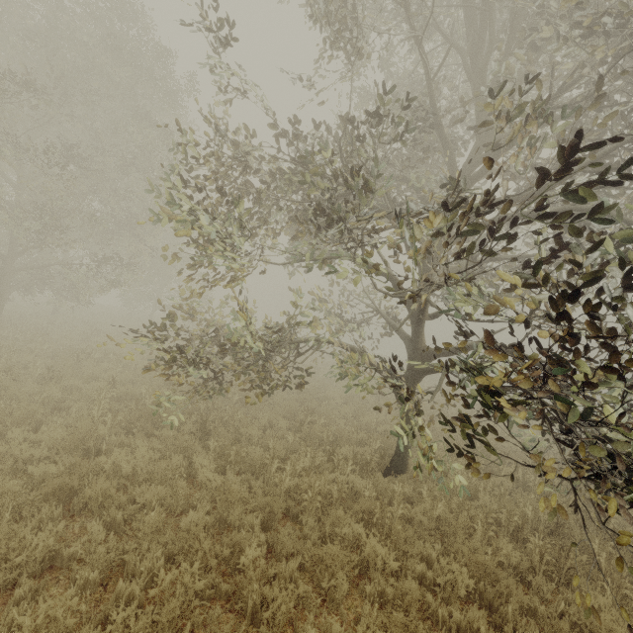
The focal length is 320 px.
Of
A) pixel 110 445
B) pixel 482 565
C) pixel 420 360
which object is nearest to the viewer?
pixel 482 565

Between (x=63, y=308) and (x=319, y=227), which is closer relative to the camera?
(x=319, y=227)

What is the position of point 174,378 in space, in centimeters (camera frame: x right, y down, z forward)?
(-263, 115, 588)

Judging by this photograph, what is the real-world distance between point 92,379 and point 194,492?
6.68m

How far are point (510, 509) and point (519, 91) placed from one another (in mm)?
7754

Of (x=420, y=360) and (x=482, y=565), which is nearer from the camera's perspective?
(x=482, y=565)

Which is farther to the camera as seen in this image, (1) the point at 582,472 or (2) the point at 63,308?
(2) the point at 63,308

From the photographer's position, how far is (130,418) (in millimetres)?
7738

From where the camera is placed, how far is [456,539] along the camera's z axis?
5.59 metres

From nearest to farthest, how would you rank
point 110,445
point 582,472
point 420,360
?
point 582,472 → point 110,445 → point 420,360

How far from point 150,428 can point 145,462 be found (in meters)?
1.78

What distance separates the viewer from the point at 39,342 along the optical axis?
12.2 metres

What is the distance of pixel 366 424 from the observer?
1137 centimetres

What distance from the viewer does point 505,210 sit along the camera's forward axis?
3002 mm

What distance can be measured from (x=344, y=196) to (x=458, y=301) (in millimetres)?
4215

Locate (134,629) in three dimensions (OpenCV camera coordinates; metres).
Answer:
(-1.86, 3.19, 3.23)

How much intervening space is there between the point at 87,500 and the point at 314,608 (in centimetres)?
355

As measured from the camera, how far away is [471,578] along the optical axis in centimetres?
489

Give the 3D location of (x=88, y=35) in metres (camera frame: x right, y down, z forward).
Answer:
(-8.29, -10.24, 11.52)

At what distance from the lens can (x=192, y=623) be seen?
3.67 meters

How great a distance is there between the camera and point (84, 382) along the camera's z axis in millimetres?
9625

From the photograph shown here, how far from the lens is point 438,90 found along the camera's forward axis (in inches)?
340

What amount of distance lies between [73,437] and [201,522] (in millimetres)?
3276
